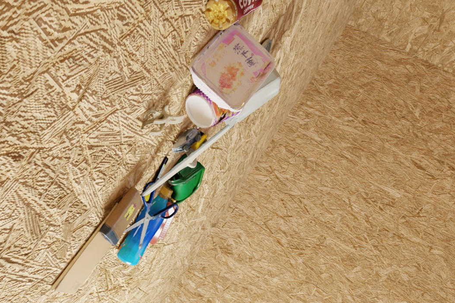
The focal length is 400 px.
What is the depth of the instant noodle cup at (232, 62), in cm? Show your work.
Edge pixels: (254, 38), (204, 93)
Real size across the view ≈ 15.4 cm
Size in pixels = √((254 − 204)² + (93 − 38)²) = 74 px
Depth = focal length × real size ÷ size in pixels = 400 × 15.4 ÷ 74 = 83.2 cm
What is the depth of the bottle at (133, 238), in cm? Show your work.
Edge pixels: (169, 188), (124, 262)
Real size across the view ≈ 22.5 cm
Size in pixels = √((169 − 124)² + (262 − 188)²) = 87 px
Depth = focal length × real size ÷ size in pixels = 400 × 22.5 ÷ 87 = 103.4 cm
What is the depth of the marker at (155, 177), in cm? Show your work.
Edge pixels: (166, 156), (144, 201)
Real size across the view ≈ 12.1 cm
Size in pixels = √((166 − 144)² + (201 − 156)²) = 50 px
Depth = focal length × real size ÷ size in pixels = 400 × 12.1 ÷ 50 = 96.8 cm
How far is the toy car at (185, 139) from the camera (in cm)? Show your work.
Edge pixels: (173, 152), (198, 129)
Real size across the view ≈ 8.2 cm
Size in pixels = √((198 − 173)² + (152 − 129)²) = 34 px
Depth = focal length × real size ÷ size in pixels = 400 × 8.2 ÷ 34 = 96.5 cm
